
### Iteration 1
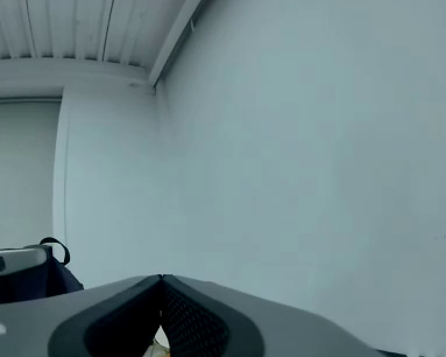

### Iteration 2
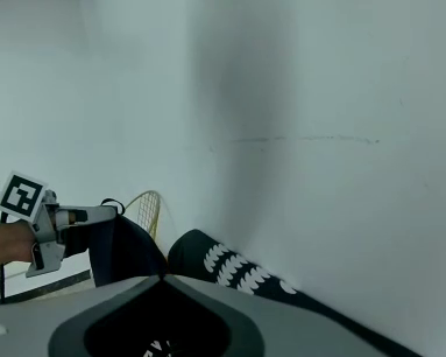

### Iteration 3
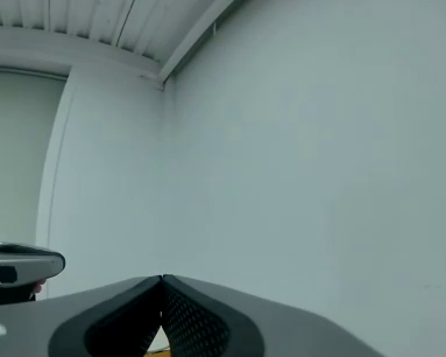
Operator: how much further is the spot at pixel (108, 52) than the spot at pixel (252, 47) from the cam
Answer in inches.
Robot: 10.3 in.
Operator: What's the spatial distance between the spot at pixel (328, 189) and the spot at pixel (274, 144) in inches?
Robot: 13.6 in.
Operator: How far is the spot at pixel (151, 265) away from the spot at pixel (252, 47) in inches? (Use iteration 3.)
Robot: 77.5 in.
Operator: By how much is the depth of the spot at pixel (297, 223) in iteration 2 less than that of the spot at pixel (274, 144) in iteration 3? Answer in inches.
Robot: 23.1 in.
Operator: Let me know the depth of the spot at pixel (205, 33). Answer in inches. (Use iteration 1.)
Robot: 50.2 in.
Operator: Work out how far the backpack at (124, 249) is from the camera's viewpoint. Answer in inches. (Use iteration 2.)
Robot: 10.6 in.
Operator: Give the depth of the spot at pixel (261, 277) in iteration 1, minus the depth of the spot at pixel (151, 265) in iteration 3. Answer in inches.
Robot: -21.3 in.
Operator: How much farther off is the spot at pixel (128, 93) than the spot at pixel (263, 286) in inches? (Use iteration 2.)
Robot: 10.8 in.
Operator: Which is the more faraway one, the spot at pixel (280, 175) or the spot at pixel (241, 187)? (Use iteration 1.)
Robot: The spot at pixel (241, 187).
